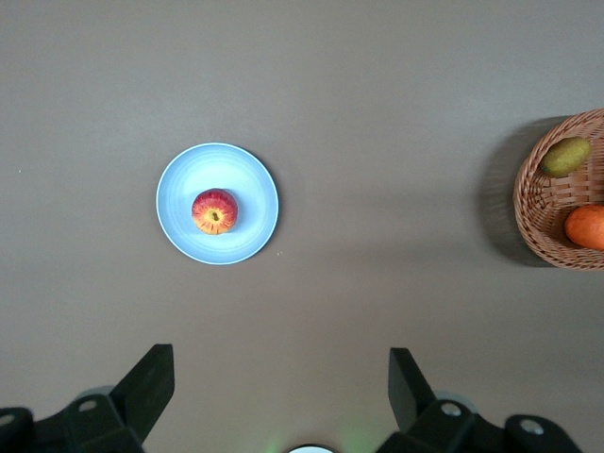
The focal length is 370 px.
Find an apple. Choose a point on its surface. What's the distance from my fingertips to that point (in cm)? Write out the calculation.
Where the fingertips would meet: at (282, 368), depth ≈ 16.4 cm
Apple: at (214, 209), depth ≈ 55.2 cm
Ahead = object depth − fingertip depth = 55.2 − 16.4 = 38.8 cm
Right of the fingertips ≈ -12.6 cm
Down from the fingertips ≈ -9.3 cm
Straight-line distance = √(ahead² + right² + down²) = √(38.8² + (-12.6)² + (-9.3)²) = 41.8 cm
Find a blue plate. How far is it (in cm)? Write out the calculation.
Location: (209, 165)
Edge pixels: (217, 143), (217, 264)
Size in pixels = 264 − 143 = 121 px
Physical size ≈ 19.8 cm
Distance = focal length × physical size / size in pixels = 370 × 19.8 / 121 = 60.5 cm
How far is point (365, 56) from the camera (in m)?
0.569
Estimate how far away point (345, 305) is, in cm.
65.1
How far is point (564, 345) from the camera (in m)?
0.664
